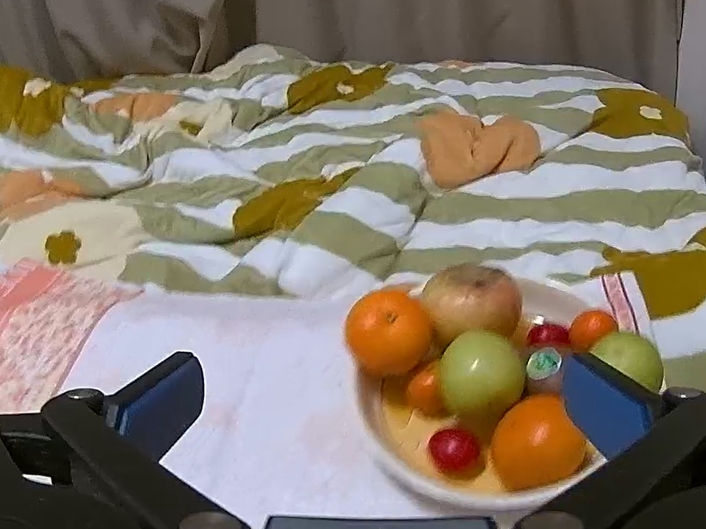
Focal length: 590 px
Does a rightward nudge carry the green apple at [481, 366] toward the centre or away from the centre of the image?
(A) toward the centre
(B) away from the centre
(B)
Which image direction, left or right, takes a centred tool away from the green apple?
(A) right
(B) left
(B)
